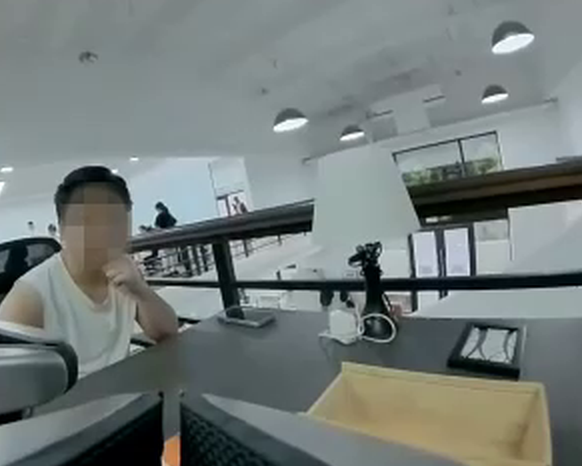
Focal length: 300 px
Please compare point [113, 51] and point [313, 259] and say which is nearer to the camera. Return JSON.
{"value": "point [113, 51]"}

in the picture how much farther away point [257, 115] is than point [341, 217]
(in centimetres) Return JSON.
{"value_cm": 495.6}

What's the distance from my viewpoint to point [237, 283]? (in centimetres) Return JSON.
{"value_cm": 106.6}

